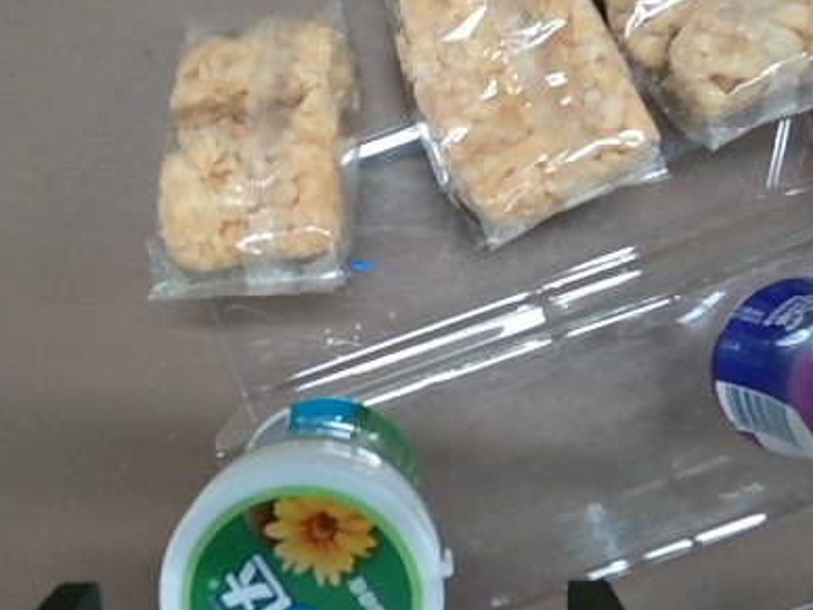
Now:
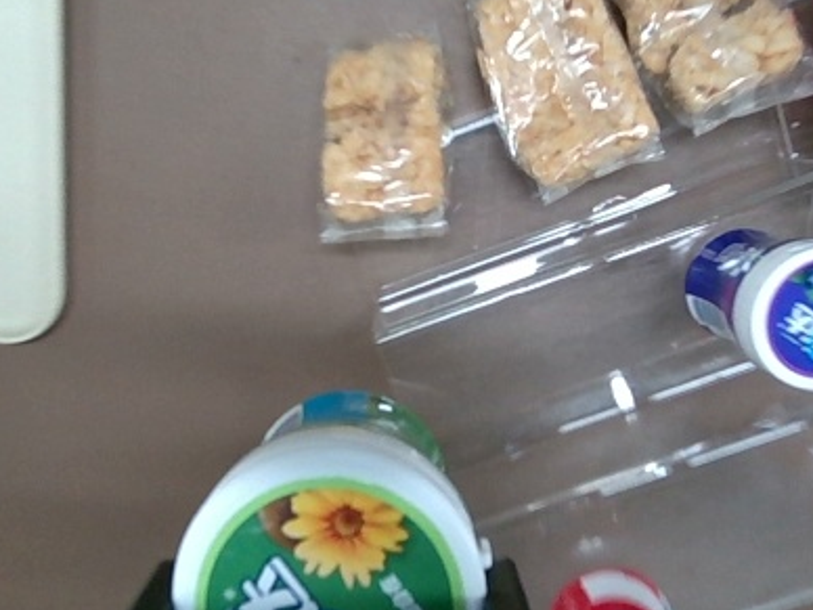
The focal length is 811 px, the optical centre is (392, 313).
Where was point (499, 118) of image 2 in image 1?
[426, 130]
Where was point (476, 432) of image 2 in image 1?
hidden
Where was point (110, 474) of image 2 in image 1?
out of view
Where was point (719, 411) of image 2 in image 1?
[749, 560]
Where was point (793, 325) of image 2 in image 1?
out of view
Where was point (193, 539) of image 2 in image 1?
moved
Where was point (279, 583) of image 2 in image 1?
moved
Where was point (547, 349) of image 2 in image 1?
[500, 466]
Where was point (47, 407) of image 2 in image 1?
out of view
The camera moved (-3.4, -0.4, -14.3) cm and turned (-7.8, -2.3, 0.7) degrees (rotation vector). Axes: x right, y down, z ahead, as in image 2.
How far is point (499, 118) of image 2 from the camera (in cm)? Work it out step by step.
Match in image 1: (426, 130)
Lens distortion: small
Corrected for the turn = (426, 130) rotated by (7.8, 2.3, -0.7) degrees = (458, 8)
Shift in y = 8 - 118 = -110 px
Pixels from centre = 8 - 313 = -305 px
Depth = (focal length * move down - pixels from centre * move ahead) / shift = (811 * (-0.4) - (-305) * (-14.3)) / (-110) = (-324.4 - 4361.5) / (-110) = -4685.9 / (-110) = 42.6 cm
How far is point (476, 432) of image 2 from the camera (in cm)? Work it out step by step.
Match in image 1: hidden, so can't triangulate
Estimated depth ≈ 48.1 cm
